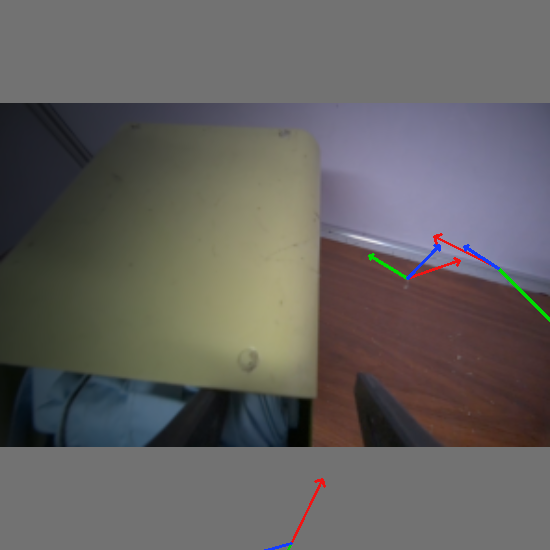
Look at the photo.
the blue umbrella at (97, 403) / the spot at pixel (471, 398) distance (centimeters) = 40.8
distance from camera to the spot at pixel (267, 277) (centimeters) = 10.7
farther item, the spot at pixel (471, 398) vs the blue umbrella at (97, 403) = spot at pixel (471, 398)
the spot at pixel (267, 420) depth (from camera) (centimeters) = 8.6
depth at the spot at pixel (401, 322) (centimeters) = 32.4
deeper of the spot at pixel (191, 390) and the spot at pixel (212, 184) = spot at pixel (212, 184)
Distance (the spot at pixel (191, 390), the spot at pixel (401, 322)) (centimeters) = 34.2
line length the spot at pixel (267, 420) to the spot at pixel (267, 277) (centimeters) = 6.3
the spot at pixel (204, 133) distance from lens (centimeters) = 17.0
